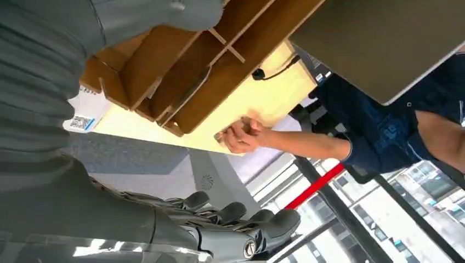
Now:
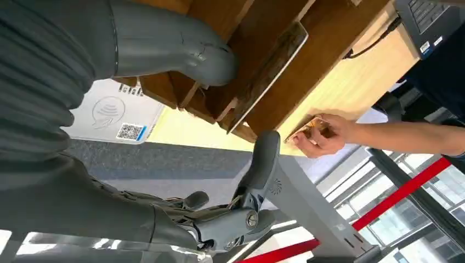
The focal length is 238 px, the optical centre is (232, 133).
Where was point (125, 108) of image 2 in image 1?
[79, 102]
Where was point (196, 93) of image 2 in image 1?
[143, 101]
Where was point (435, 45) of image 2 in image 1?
[326, 76]
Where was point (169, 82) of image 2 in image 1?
[123, 90]
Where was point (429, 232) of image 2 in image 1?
[333, 224]
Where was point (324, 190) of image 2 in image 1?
[254, 189]
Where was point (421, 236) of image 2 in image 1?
[327, 228]
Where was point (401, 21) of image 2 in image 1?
[299, 57]
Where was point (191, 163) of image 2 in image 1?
[124, 158]
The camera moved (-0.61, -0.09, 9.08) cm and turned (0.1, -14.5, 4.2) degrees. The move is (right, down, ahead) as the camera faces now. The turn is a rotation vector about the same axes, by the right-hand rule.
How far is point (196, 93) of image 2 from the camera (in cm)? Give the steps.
In image 1: (143, 101)
Lens distortion: small
With the camera's turn undone = (143, 101) rotated by (-0.1, 14.5, -4.2) degrees = (205, 107)
Shift in y = 107 − 93 = 14 px
Pixels from centre = 107 − 133 = -26 px
Depth = (focal length × move down − pixels from centre × move ahead) / shift = (238 × (-0.09) − (-26) × 9.08) / 14 = (-21.42 − (-236.08)) / 14 = 214.66 / 14 = 15.3 cm
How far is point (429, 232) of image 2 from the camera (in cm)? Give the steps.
In image 1: (333, 224)
Lens distortion: small
With the camera's turn undone = (333, 224) rotated by (-0.1, 14.5, -4.2) degrees = (423, 228)
Shift in x = 423 − 429 = -6 px, too small to triangulate
Depth ≈ 266.2 cm
